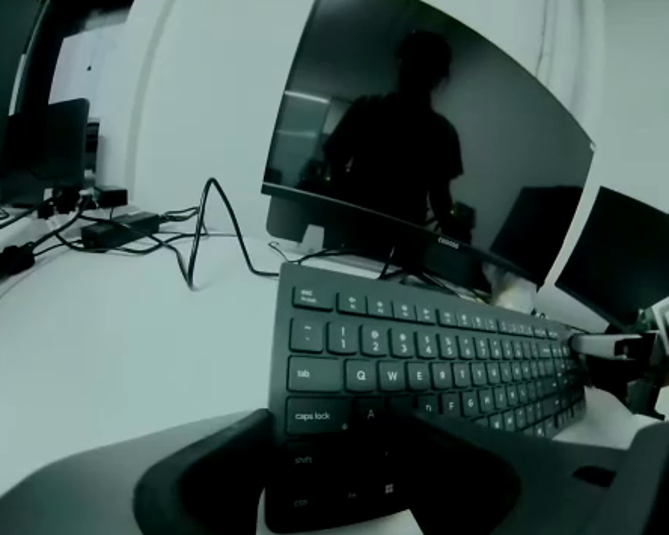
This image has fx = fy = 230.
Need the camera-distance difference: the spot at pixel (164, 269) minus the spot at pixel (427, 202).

-96 millimeters

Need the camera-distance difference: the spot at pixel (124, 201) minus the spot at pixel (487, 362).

231 millimeters

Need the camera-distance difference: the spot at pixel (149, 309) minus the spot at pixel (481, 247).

-207 millimeters

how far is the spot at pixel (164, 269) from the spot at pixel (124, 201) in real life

240 millimeters

